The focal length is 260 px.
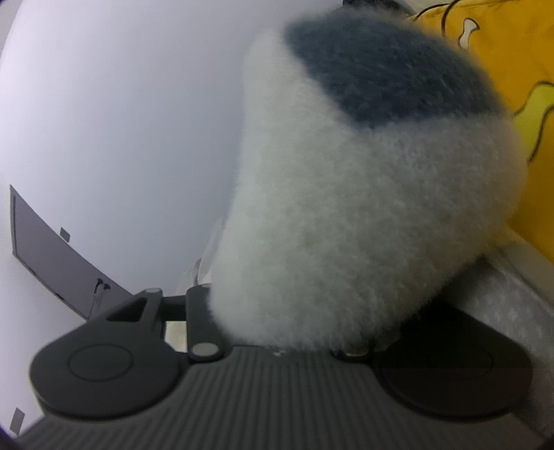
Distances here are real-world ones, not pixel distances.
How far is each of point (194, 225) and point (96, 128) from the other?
2.213 feet

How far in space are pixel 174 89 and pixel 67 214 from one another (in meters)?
1.10

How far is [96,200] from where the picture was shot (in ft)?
3.69

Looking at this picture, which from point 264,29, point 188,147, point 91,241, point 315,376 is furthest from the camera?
point 91,241

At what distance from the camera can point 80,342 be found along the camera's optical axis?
4.9cm

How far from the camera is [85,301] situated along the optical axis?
1.69 metres

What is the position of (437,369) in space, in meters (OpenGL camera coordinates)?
(0.038, -0.037, -0.047)

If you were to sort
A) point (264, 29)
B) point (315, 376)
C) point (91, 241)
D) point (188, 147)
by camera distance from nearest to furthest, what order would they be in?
point (315, 376)
point (264, 29)
point (188, 147)
point (91, 241)

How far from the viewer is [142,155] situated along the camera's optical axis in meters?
0.97

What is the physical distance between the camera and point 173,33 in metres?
0.69

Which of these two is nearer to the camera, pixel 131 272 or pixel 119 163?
pixel 119 163

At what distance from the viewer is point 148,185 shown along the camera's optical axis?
105.4 cm

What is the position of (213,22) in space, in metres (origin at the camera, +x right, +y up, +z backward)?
(-0.239, 0.670, -0.673)

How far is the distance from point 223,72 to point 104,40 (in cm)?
58.9

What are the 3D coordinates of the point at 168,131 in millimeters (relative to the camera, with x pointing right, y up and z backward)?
(-452, 343, -909)

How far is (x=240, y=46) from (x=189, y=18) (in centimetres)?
23.2

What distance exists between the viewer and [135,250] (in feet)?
4.25

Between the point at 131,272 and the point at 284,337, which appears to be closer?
the point at 284,337

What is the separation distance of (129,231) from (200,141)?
69.6 centimetres

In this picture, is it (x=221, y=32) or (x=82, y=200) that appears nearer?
(x=221, y=32)

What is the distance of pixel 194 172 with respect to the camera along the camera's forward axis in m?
1.01

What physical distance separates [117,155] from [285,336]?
4.007 ft

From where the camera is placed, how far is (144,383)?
0.04 metres
